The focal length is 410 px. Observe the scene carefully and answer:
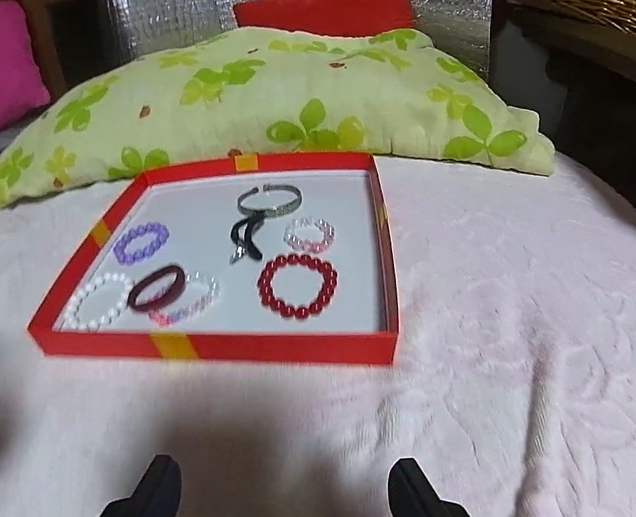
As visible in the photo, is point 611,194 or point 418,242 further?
point 611,194

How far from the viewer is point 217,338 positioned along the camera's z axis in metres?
0.232

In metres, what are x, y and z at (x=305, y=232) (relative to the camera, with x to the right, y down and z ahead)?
(-0.010, -0.023, 0.354)

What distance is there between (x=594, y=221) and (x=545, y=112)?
0.702 metres

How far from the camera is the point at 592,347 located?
25.6 cm

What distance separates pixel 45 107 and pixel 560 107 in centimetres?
125.2

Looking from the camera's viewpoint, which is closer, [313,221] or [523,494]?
[523,494]

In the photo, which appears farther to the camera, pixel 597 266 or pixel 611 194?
pixel 611 194

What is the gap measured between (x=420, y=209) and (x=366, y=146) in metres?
0.136

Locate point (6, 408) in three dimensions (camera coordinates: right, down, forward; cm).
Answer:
(-23.0, 9.7, 22.0)

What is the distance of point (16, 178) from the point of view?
1.666ft

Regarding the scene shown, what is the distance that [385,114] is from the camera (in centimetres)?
47.3

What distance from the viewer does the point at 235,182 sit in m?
0.441

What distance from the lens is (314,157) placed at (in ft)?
1.441

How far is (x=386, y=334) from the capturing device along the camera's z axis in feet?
0.742

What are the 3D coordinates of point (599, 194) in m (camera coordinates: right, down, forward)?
(0.397, -0.116, 0.475)

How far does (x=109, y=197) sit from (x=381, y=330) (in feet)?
1.306

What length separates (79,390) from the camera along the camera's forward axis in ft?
0.765

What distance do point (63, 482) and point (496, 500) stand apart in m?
0.250

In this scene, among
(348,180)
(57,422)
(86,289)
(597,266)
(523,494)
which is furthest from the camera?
(348,180)

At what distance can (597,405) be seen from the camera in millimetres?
214

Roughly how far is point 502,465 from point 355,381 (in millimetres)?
101

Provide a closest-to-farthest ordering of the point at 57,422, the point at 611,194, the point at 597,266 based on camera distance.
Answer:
1. the point at 57,422
2. the point at 597,266
3. the point at 611,194
